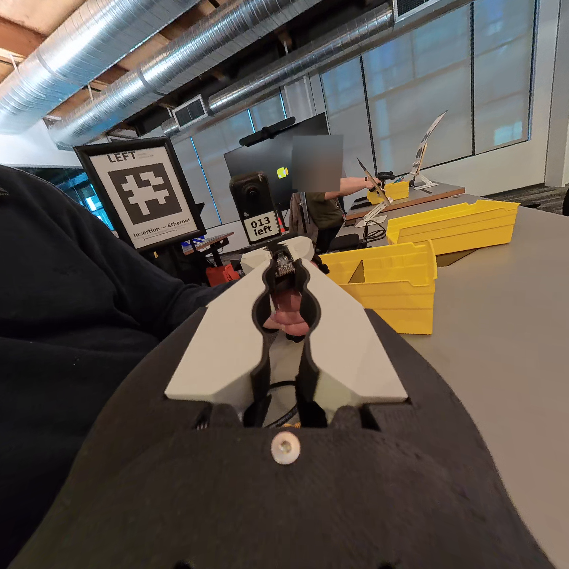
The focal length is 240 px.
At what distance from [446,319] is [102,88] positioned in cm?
529.4

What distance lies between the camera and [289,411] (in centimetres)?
30.1

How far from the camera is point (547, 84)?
11.300 feet

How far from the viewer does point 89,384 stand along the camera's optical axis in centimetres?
27.3

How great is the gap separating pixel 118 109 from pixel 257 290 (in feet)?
15.810

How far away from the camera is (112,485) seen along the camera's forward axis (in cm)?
4.4

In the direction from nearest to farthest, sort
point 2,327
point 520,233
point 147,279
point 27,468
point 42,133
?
point 27,468, point 2,327, point 147,279, point 520,233, point 42,133

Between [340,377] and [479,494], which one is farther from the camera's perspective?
[340,377]

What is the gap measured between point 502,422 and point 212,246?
10.513 ft

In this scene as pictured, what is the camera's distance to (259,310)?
9.9 centimetres

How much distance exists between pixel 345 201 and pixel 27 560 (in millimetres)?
5127

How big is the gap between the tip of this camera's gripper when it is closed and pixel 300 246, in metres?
0.046

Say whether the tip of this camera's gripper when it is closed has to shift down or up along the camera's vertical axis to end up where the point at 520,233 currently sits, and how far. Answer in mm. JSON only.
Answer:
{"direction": "up", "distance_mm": 132}

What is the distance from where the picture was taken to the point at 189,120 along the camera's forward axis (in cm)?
440.3

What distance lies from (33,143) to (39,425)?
17.496 ft

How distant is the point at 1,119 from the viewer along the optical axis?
296.3cm

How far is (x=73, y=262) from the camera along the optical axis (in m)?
0.325

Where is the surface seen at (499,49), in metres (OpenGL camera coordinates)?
(3.158, 3.450, -3.507)

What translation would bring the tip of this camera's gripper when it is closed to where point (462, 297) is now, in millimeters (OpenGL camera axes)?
(341, -39, -306)

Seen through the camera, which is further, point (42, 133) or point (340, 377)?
point (42, 133)

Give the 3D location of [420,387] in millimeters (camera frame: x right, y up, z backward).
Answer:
(38, -29, -66)

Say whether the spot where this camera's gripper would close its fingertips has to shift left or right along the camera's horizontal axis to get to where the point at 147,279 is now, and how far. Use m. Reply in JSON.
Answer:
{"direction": "left", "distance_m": 0.247}

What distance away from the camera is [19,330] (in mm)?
253

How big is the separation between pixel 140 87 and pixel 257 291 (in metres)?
4.427

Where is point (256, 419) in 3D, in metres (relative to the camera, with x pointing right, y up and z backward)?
(-0.037, -0.177, -0.312)

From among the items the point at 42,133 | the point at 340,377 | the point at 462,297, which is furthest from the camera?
the point at 42,133

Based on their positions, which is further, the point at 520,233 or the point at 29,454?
the point at 520,233
